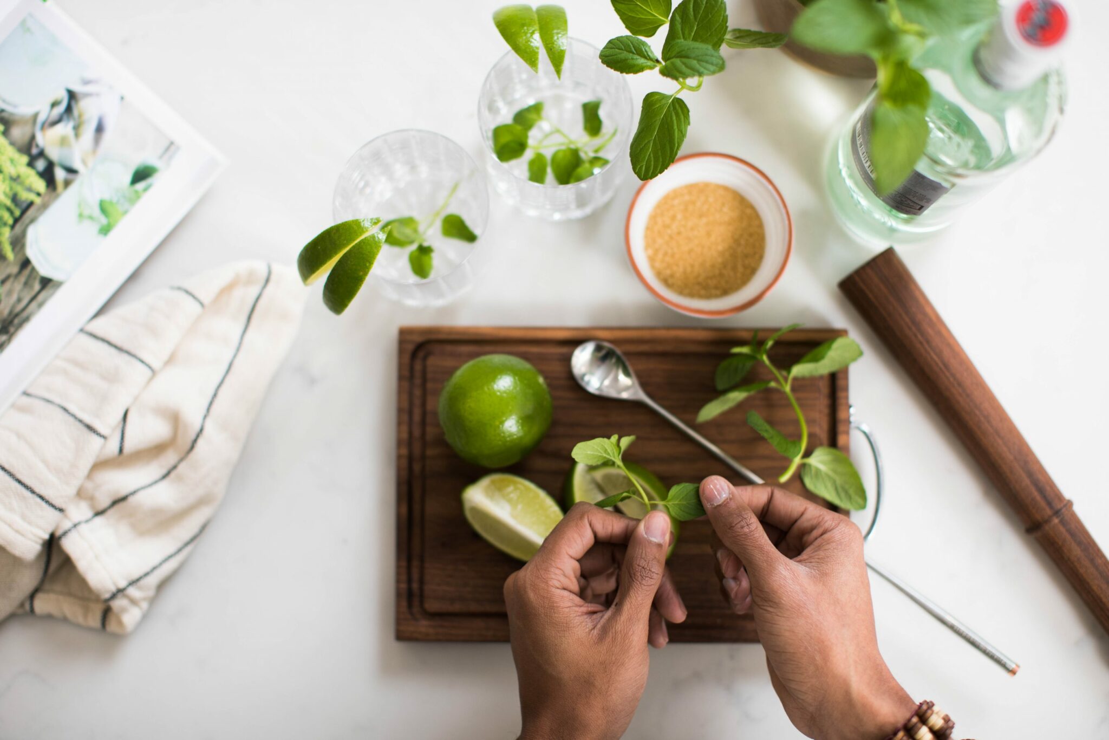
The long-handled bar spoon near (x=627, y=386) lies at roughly 49 cm from the camera.
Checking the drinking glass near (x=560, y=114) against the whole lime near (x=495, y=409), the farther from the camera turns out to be the drinking glass.
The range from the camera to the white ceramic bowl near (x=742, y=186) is 50 cm.
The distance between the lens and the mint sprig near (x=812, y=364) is 46 cm.
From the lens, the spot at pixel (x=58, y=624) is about 51 cm away.
